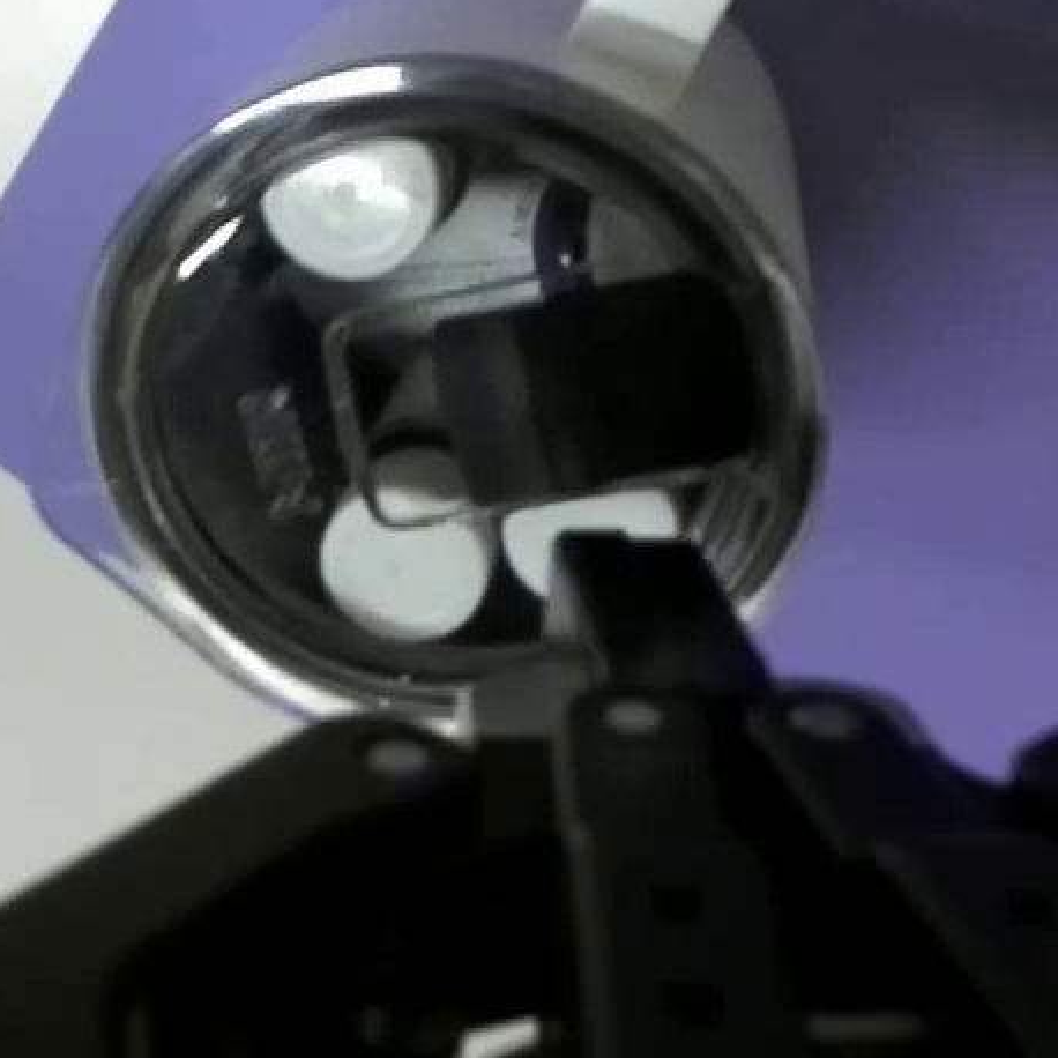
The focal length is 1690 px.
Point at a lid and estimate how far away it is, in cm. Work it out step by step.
Position in the image: (356, 202)
Edges: (279, 247), (445, 171)
Size in the image = sqrt((445 - 279)**2 + (247 - 171)**2) = 183 px
True size ~ 2.1 cm
Depth = focal length * true size / size in the image = 1690 * 2.1 / 183 = 19.4 cm
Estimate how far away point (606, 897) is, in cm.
9.8
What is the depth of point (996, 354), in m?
0.278
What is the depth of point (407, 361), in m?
0.202
